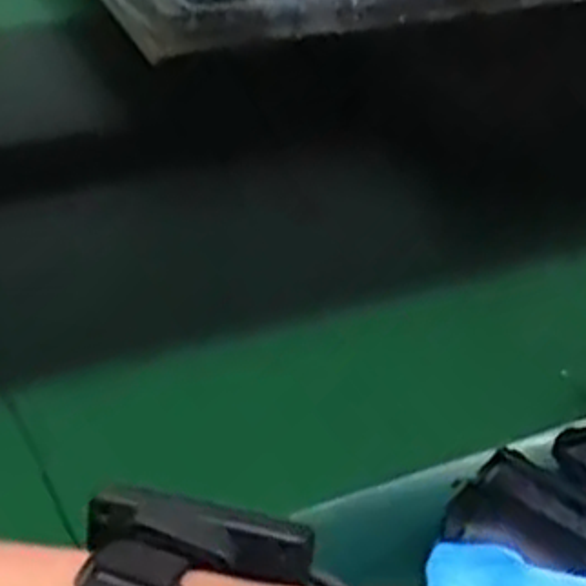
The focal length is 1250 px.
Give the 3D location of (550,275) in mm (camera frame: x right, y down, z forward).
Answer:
(146, -10, 708)

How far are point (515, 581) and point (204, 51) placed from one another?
521mm

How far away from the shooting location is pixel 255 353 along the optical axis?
2.117ft

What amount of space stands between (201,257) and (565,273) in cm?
25.3

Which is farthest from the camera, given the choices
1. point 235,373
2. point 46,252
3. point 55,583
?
point 46,252

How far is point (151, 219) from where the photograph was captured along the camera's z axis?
838 mm

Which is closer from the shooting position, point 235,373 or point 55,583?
point 55,583

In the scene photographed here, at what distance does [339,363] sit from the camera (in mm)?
658

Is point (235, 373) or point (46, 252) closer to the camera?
point (235, 373)

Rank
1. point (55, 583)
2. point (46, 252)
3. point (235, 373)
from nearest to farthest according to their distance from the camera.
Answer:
point (55, 583)
point (235, 373)
point (46, 252)

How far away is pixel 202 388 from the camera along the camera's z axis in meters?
0.632

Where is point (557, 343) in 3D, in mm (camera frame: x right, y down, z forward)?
(140, 27, 658)

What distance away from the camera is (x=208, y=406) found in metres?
0.633

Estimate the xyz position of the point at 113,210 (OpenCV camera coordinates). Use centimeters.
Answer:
(-12.0, -5.5, 84.2)

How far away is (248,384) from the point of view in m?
0.641

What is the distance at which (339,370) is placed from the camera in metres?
0.658

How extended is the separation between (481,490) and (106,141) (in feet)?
1.380

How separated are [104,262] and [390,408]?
282 millimetres

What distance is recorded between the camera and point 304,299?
32.44 inches

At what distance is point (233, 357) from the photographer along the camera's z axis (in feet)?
2.103

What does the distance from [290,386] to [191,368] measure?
5.3cm
